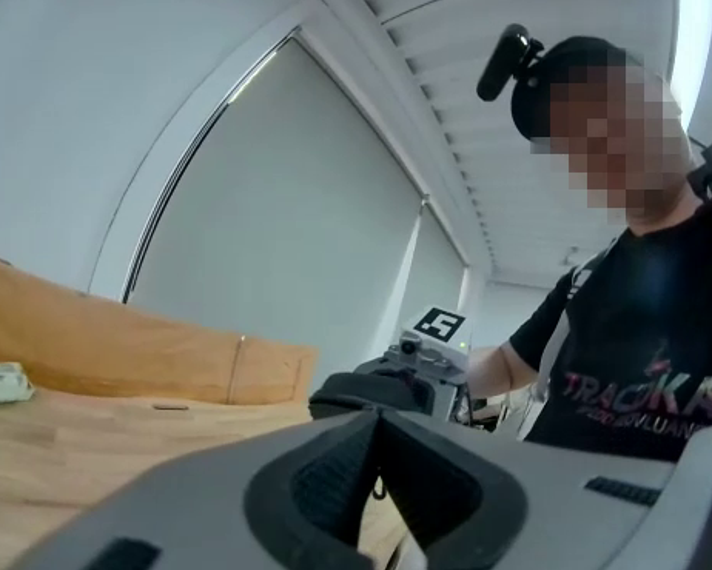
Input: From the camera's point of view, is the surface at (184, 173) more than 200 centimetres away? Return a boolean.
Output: false
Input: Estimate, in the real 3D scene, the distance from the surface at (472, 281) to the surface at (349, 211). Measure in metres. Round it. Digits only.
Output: 2.90
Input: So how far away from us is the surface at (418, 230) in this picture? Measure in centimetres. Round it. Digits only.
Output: 223
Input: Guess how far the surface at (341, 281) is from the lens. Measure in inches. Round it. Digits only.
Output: 59
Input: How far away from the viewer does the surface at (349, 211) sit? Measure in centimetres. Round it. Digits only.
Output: 150
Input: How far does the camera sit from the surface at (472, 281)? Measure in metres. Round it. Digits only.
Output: 3.58
